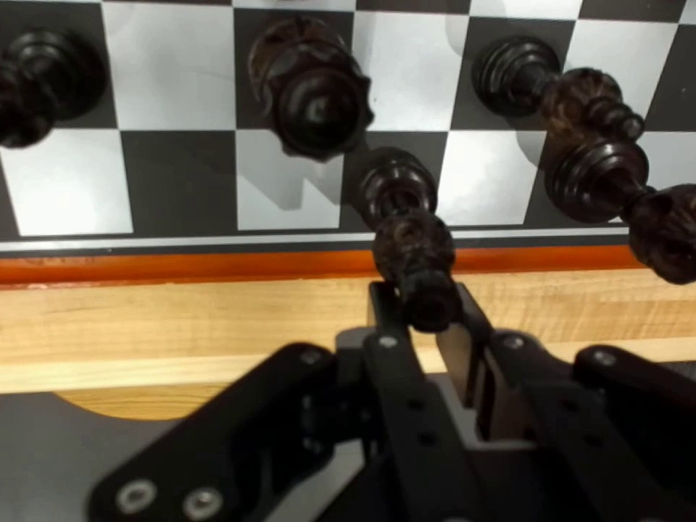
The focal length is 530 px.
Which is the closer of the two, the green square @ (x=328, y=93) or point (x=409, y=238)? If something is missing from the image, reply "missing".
missing

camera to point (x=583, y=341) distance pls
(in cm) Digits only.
29.4

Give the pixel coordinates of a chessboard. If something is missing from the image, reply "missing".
(x=150, y=269)

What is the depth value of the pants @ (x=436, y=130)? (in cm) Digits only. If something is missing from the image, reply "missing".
missing

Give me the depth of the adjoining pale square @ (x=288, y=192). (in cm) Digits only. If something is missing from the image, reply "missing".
20.2

